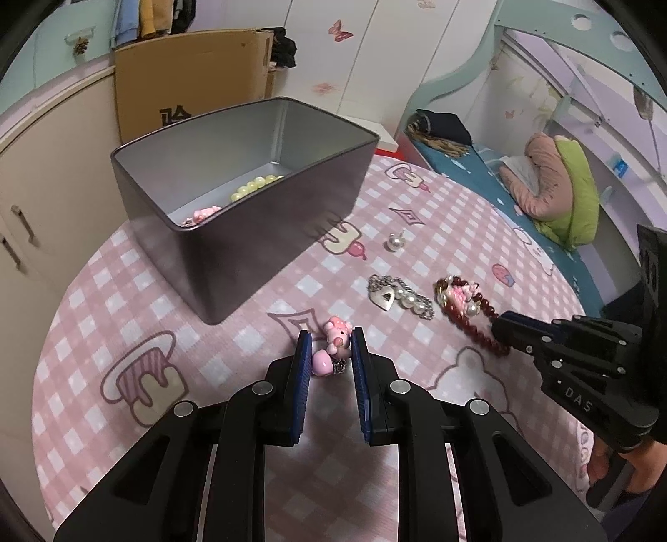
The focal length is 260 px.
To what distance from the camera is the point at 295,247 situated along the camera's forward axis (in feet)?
0.499

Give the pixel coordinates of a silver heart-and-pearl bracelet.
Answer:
[396,296]

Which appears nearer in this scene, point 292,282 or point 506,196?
point 292,282

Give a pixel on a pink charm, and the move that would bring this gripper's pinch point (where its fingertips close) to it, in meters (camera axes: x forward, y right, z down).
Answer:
(332, 348), offset (-0.006, 0.002, 0.000)

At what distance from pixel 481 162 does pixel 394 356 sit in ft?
5.579

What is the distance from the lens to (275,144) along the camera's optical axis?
0.205 m

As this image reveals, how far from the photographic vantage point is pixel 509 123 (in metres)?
1.228

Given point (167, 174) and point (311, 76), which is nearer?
point (167, 174)

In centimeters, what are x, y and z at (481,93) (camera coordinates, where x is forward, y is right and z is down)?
(108.5, 94.9, -114.8)

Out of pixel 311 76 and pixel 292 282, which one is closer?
pixel 292 282

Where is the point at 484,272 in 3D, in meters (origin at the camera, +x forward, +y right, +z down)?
(0.203, 0.141, -0.004)

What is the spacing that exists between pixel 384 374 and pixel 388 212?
0.163 metres

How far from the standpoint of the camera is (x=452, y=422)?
0.208 feet

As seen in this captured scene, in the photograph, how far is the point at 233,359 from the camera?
11.7cm

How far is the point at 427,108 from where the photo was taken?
47.52 inches

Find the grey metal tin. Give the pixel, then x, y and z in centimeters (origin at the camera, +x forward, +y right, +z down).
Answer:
(267, 217), at (10.5, -2.6, -2.5)

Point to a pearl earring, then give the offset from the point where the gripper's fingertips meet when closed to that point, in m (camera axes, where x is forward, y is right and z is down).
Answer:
(395, 242), offset (0.054, 0.049, -0.061)

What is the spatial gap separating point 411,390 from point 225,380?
8.5 centimetres

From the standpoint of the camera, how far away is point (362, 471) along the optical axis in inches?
3.81

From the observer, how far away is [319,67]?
100.1cm

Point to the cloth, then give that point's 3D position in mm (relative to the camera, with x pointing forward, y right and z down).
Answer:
[417, 361], at (139, 51, 49)

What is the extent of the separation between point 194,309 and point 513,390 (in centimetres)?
21.5
